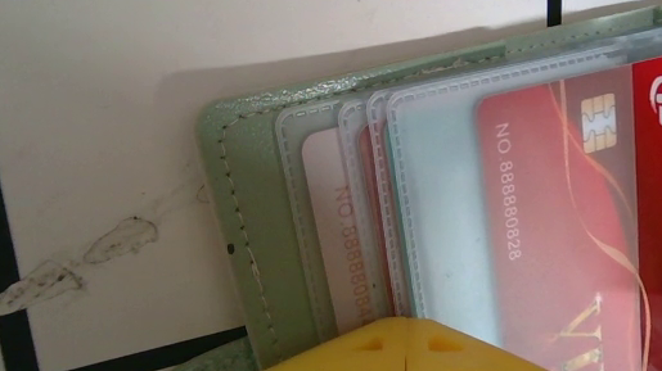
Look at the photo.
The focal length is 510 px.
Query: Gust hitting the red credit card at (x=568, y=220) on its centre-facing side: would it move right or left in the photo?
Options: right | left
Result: right
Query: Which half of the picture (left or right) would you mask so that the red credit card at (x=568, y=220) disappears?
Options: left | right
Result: right
